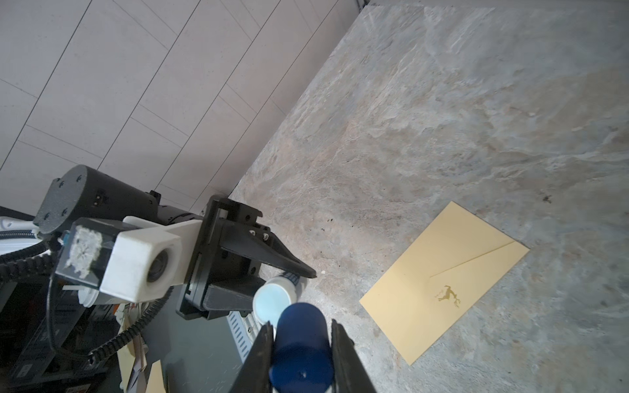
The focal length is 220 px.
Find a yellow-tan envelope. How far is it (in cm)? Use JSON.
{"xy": [462, 254], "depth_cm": 32.8}
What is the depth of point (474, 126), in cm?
37.4
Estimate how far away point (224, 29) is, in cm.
54.8
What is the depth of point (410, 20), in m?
0.524
